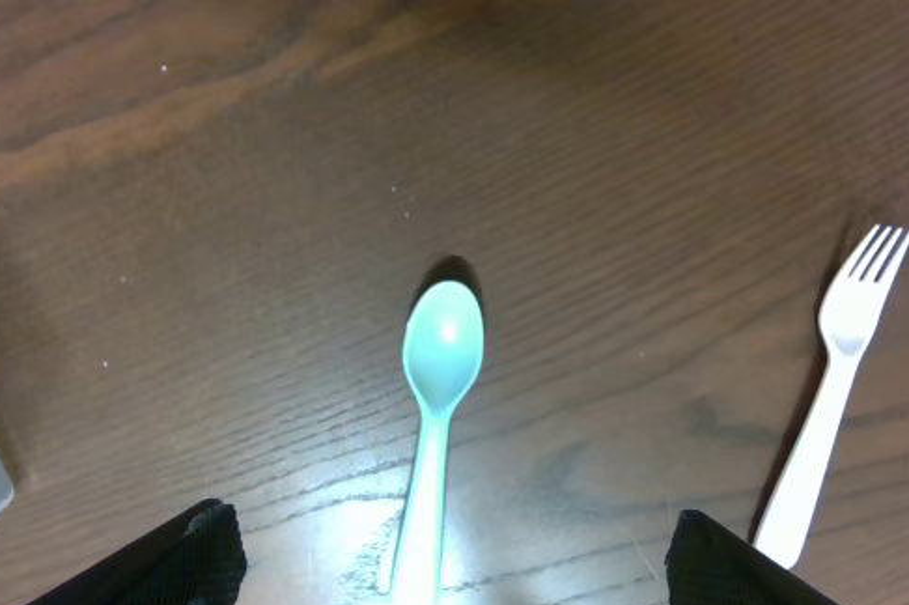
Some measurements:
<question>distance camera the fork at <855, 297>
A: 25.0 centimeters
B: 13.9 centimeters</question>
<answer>A</answer>
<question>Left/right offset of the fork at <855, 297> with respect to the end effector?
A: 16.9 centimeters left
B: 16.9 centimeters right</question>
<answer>B</answer>
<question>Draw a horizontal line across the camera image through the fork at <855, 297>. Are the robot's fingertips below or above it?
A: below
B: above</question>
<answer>A</answer>
